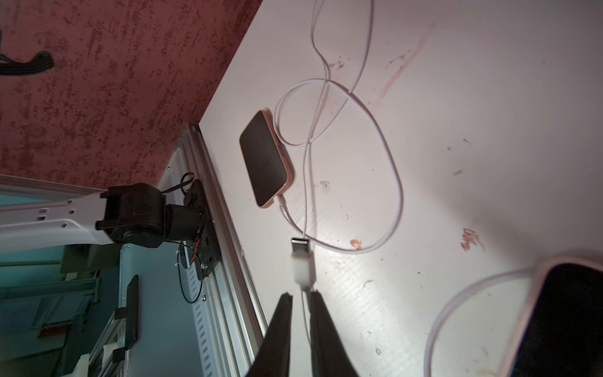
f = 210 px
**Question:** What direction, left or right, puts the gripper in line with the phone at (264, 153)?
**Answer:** Left.

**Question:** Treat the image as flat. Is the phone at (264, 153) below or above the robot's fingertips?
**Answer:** Above.

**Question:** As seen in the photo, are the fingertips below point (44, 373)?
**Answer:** No.

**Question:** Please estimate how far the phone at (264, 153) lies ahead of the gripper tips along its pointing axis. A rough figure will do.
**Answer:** ~25 cm.

